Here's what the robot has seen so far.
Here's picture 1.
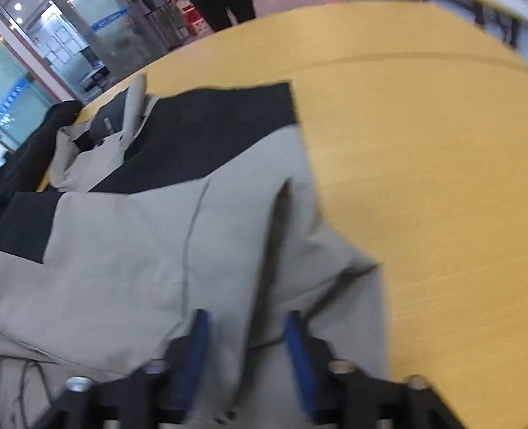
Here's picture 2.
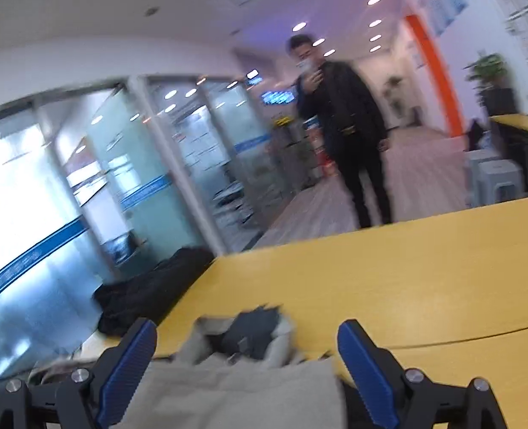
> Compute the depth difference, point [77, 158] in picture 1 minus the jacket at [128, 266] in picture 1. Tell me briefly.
Around 174 mm deeper.
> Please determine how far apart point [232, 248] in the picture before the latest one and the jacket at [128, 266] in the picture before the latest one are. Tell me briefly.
Around 87 mm, point to point.
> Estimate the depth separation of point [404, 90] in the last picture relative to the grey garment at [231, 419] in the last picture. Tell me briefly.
4752 mm behind.
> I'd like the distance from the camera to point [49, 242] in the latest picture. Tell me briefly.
About 1245 mm.
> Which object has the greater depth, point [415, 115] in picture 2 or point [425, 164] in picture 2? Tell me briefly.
Point [415, 115] in picture 2, I'd say.
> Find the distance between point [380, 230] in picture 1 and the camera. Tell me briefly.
Its depth is about 152 mm.
